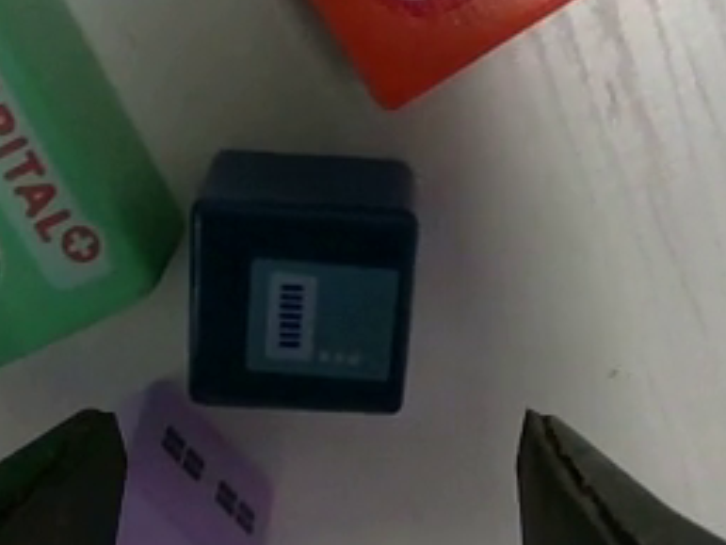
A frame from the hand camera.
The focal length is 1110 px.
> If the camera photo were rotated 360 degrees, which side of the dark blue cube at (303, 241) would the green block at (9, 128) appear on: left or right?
left
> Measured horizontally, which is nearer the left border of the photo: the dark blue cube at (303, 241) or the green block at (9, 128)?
the green block
